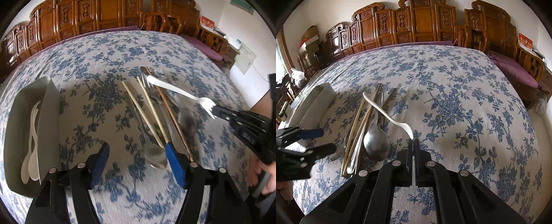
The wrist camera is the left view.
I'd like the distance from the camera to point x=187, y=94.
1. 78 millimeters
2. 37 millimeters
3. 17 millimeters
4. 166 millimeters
4. 166 millimeters

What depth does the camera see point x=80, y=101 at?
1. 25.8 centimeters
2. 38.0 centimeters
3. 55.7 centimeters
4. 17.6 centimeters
4. 17.6 centimeters

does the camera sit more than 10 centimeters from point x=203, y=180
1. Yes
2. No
2. No

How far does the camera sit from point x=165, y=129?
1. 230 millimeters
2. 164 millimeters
2. 164 millimeters

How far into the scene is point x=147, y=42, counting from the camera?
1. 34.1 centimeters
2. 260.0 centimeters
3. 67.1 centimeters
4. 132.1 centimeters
1. 34.1 centimeters

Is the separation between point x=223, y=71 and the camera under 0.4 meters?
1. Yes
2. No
2. No

